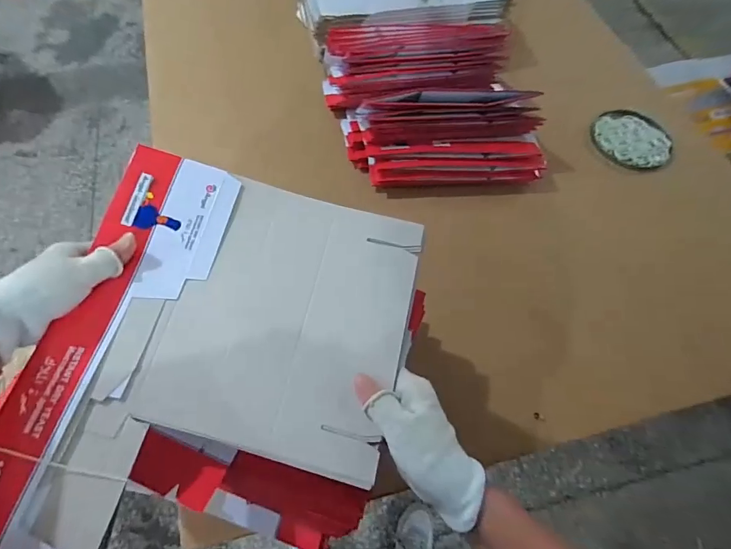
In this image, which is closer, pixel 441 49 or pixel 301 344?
pixel 301 344

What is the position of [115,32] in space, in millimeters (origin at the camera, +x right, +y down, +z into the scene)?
(-1339, -1296, 2063)

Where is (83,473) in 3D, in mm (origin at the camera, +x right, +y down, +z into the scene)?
(-212, 148, 300)

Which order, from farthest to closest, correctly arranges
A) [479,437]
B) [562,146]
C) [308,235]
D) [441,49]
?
[562,146] → [441,49] → [479,437] → [308,235]

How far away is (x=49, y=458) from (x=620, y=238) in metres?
1.110

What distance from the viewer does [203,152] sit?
1.134m

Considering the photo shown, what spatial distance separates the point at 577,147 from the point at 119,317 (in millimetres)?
1097

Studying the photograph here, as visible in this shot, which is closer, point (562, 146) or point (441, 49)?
point (441, 49)

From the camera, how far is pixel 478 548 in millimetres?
345

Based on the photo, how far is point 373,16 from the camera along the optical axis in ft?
2.920

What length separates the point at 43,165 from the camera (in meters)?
1.730

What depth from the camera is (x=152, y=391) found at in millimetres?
334

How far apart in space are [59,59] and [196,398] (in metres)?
2.548

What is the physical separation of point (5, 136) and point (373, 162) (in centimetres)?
208.0

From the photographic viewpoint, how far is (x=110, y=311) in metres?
0.340

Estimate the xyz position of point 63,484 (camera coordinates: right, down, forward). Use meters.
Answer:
(-0.223, 0.154, 0.293)

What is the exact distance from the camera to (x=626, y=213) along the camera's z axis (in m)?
0.990

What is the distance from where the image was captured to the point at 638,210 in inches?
37.91

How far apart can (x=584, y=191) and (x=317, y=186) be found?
677 mm

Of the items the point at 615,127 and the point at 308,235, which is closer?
the point at 308,235

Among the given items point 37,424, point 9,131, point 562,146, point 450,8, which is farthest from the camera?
point 9,131

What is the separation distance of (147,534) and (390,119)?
1299mm

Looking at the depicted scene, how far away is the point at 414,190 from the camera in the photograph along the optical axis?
87.6 centimetres
